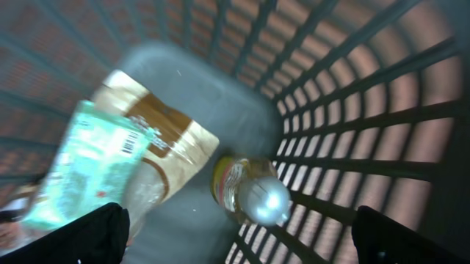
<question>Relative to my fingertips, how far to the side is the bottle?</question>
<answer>Best guess: 0.009 m right.</answer>
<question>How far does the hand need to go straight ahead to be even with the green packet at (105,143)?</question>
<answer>Looks like 0.146 m.</answer>
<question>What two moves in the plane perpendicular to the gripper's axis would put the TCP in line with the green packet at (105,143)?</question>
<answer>To center the green packet at (105,143) on the tool axis, the gripper moves 0.136 m left and 0.047 m down.</answer>
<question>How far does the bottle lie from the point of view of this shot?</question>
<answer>I'd say 0.159 m.</answer>
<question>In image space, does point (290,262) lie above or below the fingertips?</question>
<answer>Point (290,262) appears below the fingertips in the picture.</answer>
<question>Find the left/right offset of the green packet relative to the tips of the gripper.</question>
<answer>0.136 m left to line up with the green packet.</answer>
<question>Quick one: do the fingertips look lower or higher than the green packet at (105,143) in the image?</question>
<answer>In the image, the fingertips appear lower than the green packet at (105,143).</answer>
